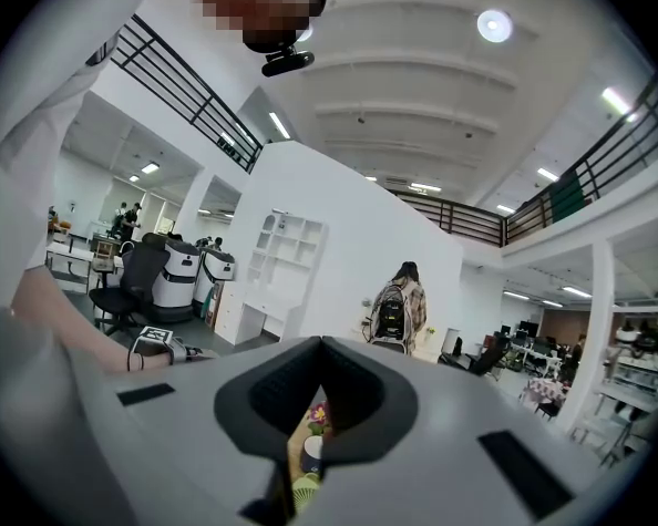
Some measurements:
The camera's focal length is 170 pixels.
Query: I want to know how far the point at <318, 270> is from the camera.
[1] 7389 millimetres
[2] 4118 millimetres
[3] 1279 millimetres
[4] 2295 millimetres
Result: 4
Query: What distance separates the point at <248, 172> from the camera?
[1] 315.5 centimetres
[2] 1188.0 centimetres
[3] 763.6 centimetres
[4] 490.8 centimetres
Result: 1
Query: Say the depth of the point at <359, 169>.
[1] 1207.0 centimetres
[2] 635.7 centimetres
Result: 2
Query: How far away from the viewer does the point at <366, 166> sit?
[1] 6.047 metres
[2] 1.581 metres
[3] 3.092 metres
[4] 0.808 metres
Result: 1
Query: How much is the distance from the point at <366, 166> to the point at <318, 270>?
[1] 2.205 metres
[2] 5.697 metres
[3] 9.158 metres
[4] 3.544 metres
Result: 2
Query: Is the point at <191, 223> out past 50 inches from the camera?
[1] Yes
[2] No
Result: 1
